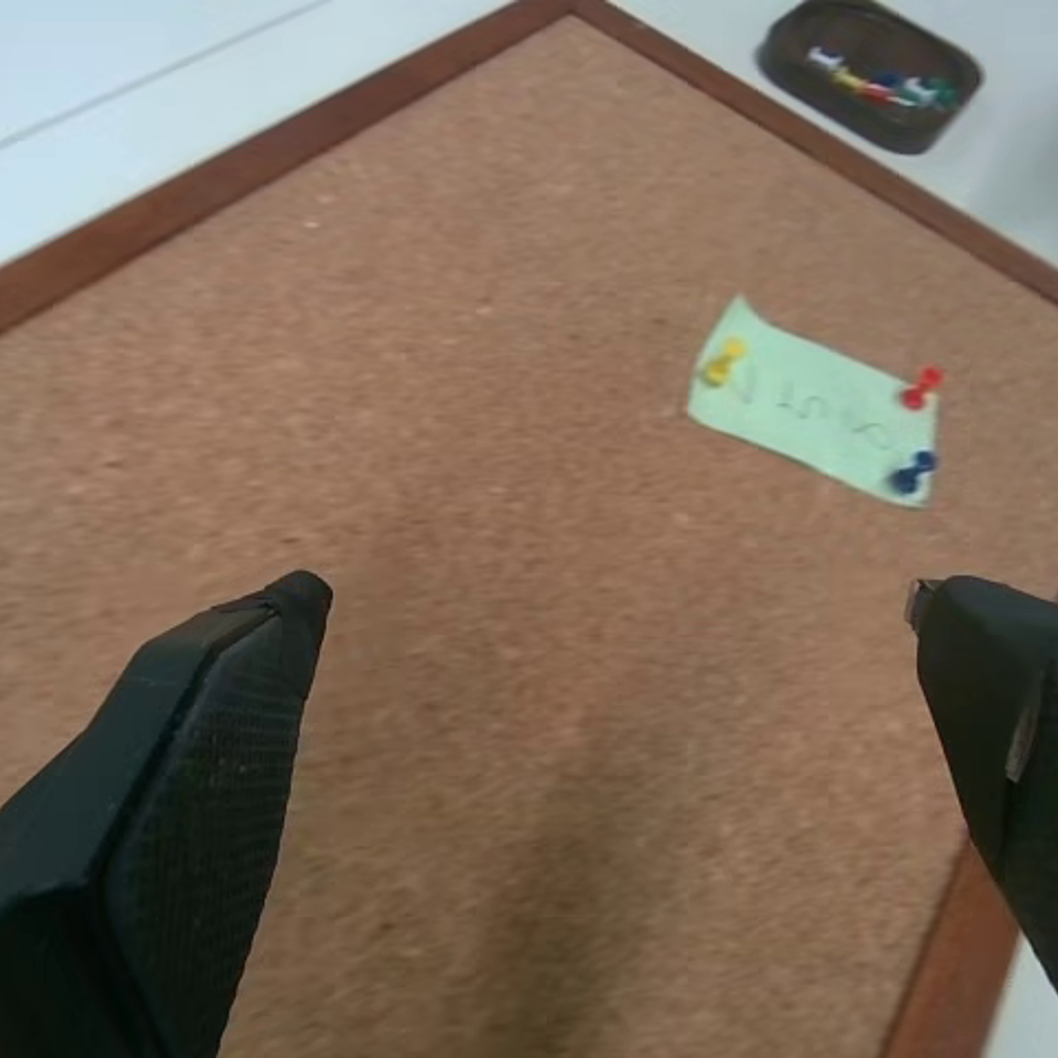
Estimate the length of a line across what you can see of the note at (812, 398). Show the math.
Physical size ≈ 7.7 cm
Edge pixels: (698, 355), (935, 445)
Apparent size = √((935 − 698)² + (445 − 355)²) = 254 px
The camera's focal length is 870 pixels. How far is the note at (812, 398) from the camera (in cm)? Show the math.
Distance = focal length × physical size ÷ apparent size = 870 × 7.7 ÷ 254 = 26.4 cm
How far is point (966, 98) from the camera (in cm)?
37.3
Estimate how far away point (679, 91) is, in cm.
33.9
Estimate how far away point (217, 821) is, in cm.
7.3
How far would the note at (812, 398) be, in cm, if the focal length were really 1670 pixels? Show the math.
Distance = focal length × physical size ÷ apparent size = 1670 × 7.7 ÷ 254 = 50.6 cm
